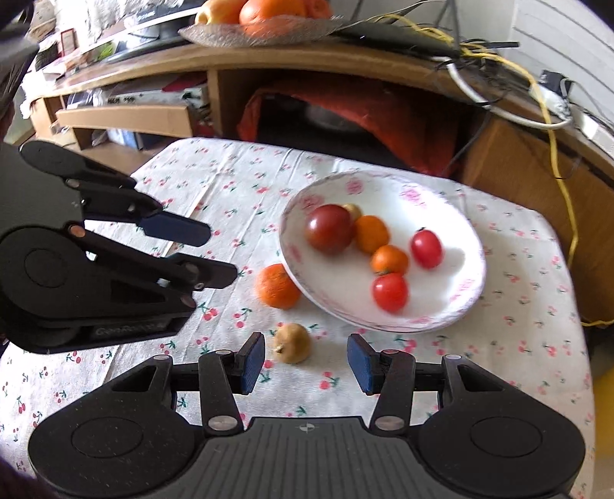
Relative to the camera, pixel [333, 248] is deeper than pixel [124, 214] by 93 millimeters.
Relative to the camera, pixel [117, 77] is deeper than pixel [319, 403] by 146 millimeters.
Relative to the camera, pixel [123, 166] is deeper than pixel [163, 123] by 216 millimeters.
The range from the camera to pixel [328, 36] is 348 millimeters.
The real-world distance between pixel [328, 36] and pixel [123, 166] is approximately 585 millimeters.
